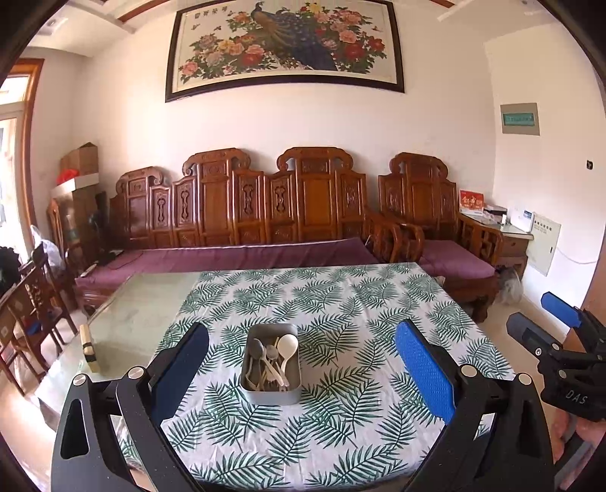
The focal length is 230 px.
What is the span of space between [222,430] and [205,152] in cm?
162.4

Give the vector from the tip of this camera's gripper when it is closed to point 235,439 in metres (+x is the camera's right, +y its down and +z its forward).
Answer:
(-0.125, 0.303, 0.191)

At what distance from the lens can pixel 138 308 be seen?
0.681m

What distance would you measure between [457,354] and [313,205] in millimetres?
1274

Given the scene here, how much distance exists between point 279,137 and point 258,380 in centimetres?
148.6

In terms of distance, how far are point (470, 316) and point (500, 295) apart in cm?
48.4

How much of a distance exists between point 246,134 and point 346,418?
1.654 m

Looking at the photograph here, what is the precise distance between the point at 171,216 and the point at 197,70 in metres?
1.157

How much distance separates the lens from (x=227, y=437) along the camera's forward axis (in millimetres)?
324

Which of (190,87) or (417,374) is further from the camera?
(190,87)

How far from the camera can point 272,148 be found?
4.859 ft

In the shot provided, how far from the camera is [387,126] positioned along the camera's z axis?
4.683 ft

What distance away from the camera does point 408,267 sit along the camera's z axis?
95.5cm

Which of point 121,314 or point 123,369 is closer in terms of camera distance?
point 123,369

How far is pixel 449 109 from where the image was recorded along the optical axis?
134.5 cm

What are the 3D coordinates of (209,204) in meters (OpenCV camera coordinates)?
(-0.656, -0.378, 1.522)

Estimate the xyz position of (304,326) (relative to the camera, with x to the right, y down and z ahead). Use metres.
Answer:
(0.006, 0.195, 0.638)

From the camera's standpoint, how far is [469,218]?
141.5 cm

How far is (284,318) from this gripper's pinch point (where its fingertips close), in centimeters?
56.5

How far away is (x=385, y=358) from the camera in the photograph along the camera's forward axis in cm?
51.0

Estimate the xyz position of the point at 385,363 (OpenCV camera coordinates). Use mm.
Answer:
(200, 254, 496)

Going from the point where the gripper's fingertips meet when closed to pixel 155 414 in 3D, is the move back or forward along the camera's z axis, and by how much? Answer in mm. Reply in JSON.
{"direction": "back", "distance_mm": 76}

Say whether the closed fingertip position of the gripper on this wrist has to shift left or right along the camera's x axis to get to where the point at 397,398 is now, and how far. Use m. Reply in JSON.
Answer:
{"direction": "right", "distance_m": 0.201}

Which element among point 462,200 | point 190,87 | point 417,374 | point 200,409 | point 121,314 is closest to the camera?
point 417,374

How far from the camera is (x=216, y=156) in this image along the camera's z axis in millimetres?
1441

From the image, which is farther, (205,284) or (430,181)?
(430,181)

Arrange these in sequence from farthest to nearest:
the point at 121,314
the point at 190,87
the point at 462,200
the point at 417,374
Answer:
the point at 462,200, the point at 190,87, the point at 121,314, the point at 417,374
